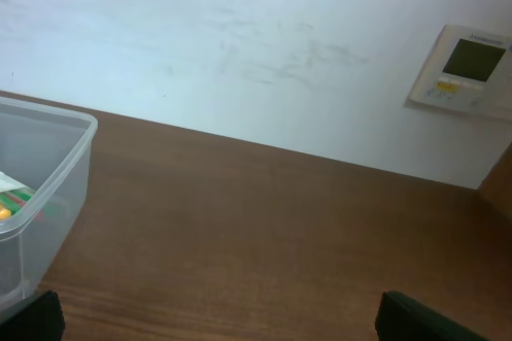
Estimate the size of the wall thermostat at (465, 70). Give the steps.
Actual span ≈ 13.1 cm
Endpoints: (456, 111), (475, 29)
Apparent span = √((475 − 456)² + (111 − 29)²) = 84 px
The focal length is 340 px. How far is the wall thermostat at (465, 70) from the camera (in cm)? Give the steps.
Distance from the camera = focal length × actual span ÷ apparent span = 340 × 13.1 ÷ 84 = 53.0 cm
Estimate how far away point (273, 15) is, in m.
0.527
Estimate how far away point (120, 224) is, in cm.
36.7
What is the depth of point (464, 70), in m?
0.553
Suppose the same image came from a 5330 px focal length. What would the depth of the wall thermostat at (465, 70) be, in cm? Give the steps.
Distance from the camera = focal length × actual span ÷ apparent span = 5330 × 13.1 ÷ 84 = 831.2 cm
